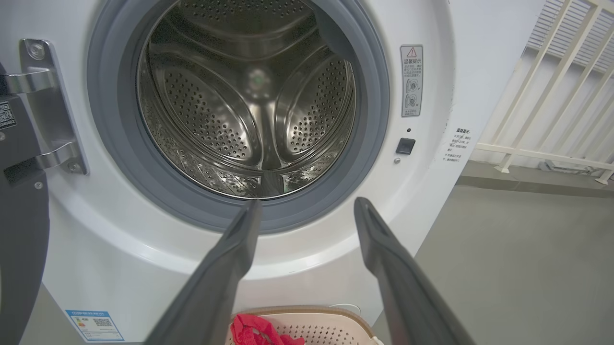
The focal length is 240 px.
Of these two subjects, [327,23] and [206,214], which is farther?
[206,214]

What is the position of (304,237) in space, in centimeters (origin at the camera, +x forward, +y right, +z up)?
(36.7, -0.5, -8.3)

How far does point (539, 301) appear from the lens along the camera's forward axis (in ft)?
2.670

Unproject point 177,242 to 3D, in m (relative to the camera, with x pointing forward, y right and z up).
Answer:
(0.344, -0.194, -0.087)

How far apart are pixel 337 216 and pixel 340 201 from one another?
2.3 centimetres

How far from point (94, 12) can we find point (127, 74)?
2.26 inches

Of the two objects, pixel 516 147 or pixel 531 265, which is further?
pixel 516 147

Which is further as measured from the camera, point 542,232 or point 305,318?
point 542,232

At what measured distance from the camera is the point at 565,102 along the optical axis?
1.288m

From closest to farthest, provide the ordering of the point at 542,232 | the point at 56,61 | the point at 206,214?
1. the point at 56,61
2. the point at 206,214
3. the point at 542,232

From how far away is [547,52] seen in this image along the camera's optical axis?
114.1cm

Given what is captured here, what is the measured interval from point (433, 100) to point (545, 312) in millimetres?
1008

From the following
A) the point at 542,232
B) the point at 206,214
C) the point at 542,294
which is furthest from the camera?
the point at 542,232

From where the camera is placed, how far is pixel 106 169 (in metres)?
0.275

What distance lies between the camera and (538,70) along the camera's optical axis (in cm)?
118.6

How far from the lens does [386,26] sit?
0.236 meters

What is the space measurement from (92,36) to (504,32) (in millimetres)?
393

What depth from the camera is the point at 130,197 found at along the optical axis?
0.980 ft

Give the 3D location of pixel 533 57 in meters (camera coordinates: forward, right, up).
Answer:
(1.158, 1.185, 0.669)

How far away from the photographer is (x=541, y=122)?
1.346 metres

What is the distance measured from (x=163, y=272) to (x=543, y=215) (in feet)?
6.218

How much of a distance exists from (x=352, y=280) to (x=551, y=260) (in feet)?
4.139

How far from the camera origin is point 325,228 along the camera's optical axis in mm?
362
